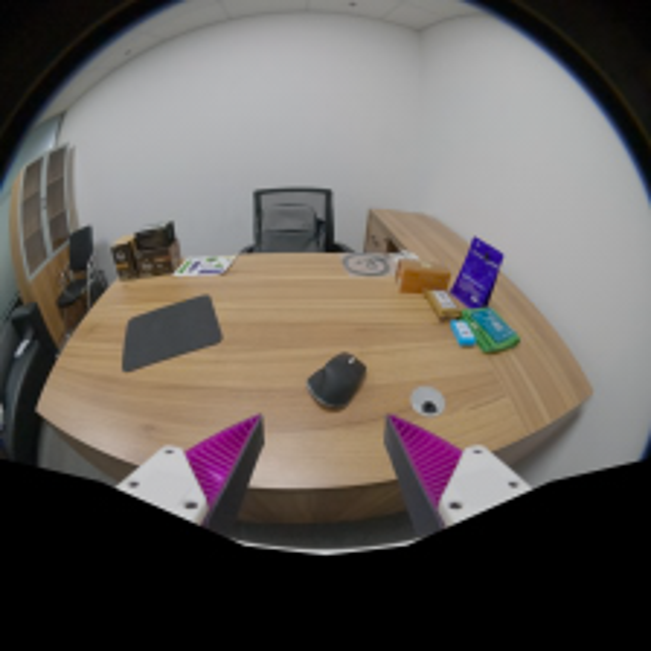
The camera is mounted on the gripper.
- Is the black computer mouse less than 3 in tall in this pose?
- yes
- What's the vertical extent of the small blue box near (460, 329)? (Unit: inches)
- 0.9 in
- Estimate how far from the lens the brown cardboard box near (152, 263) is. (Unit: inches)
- 27.2 in
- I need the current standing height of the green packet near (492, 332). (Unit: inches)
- 1.5 in
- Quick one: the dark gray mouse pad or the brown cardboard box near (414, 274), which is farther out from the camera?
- the brown cardboard box
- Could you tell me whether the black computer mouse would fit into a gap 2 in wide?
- no
